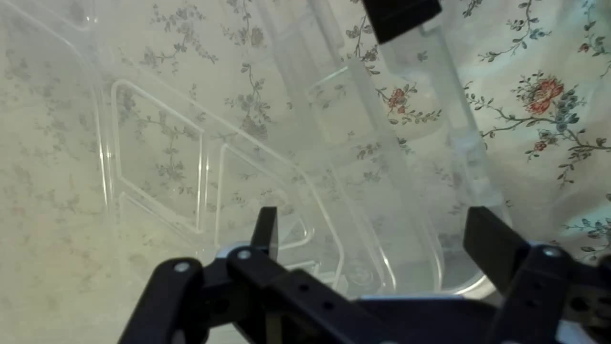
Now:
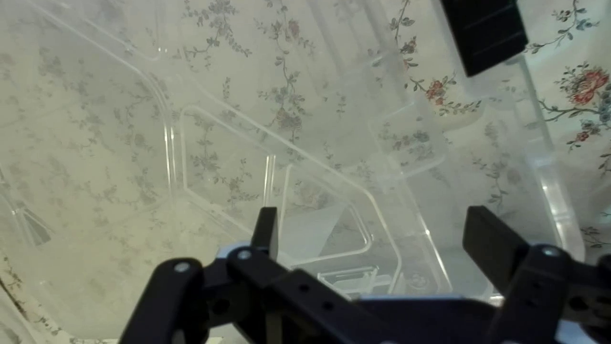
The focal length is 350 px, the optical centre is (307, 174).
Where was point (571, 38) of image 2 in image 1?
[525, 47]
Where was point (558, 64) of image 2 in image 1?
[514, 73]
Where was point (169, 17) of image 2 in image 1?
[138, 23]
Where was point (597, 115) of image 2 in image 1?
[554, 125]
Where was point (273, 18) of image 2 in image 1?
[239, 25]
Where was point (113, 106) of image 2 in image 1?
[79, 112]
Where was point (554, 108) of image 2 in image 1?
[512, 117]
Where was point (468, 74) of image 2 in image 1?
[380, 41]
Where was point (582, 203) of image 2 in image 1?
[543, 214]
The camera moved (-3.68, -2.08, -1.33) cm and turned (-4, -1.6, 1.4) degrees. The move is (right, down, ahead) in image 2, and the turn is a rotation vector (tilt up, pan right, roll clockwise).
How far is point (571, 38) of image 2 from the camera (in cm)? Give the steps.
Same point in image 1: (525, 47)
Lens distortion: small
With the camera's turn undone = (525, 47) rotated by (4, 1.6, -1.4) degrees = (542, 10)
Disparity in x = 542 - 571 = -29 px
Pixels from centre = 542 - 307 = 235 px
Depth = (focal length * move right - pixels from centre * move ahead) / disparity = (350 * (-3.68) - 235 * (-1.33)) / (-29) = (-1288 - (-312.55)) / (-29) = -975.45 / (-29) = 33.6 cm
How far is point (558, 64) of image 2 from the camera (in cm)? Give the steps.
Same point in image 1: (514, 73)
Lens distortion: small
With the camera's turn undone = (514, 73) rotated by (4, 1.6, -1.4) degrees = (530, 38)
Disparity in x = 530 - 558 = -28 px
Pixels from centre = 530 - 307 = 223 px
Depth = (focal length * move right - pixels from centre * move ahead) / disparity = (350 * (-3.68) - 223 * (-1.33)) / (-28) = (-1288 - (-296.59)) / (-28) = -991.41 / (-28) = 35.4 cm
